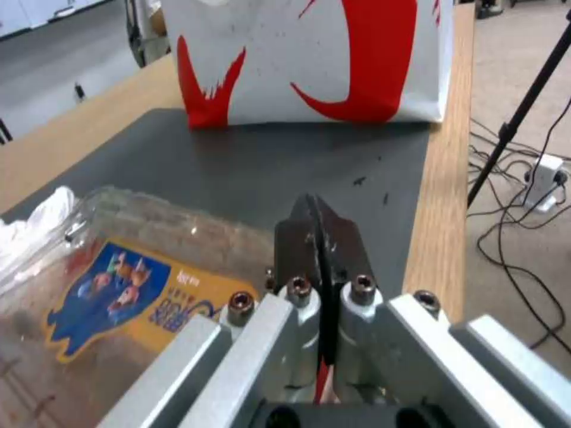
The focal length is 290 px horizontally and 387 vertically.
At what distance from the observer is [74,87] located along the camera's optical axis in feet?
8.14

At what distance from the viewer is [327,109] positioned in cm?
27.3

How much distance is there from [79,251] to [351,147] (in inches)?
8.68

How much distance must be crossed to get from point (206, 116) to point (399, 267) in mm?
262

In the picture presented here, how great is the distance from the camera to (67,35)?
2.37 m

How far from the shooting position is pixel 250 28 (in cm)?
24.4

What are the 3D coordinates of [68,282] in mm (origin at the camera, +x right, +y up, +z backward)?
(-132, -31, -175)

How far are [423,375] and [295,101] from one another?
0.24 meters

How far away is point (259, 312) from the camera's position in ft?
0.26

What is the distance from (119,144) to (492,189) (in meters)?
1.45

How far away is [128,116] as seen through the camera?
0.44m

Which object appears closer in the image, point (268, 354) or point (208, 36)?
point (268, 354)

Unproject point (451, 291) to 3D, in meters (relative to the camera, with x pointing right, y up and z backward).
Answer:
(0.090, -0.031, -0.155)

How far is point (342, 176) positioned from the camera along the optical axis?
23.7cm

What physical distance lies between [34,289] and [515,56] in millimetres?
2814

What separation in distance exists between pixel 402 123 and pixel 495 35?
2.98 metres

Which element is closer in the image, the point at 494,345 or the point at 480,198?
the point at 494,345

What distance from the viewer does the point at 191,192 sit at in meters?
0.26

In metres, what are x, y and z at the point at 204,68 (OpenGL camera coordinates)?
(-0.082, 0.114, -0.297)

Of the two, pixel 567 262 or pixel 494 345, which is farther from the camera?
pixel 567 262

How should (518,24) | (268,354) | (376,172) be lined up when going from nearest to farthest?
(268,354) → (376,172) → (518,24)

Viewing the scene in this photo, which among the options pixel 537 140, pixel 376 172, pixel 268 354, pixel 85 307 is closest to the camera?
pixel 268 354

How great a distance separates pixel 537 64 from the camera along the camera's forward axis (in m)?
1.97
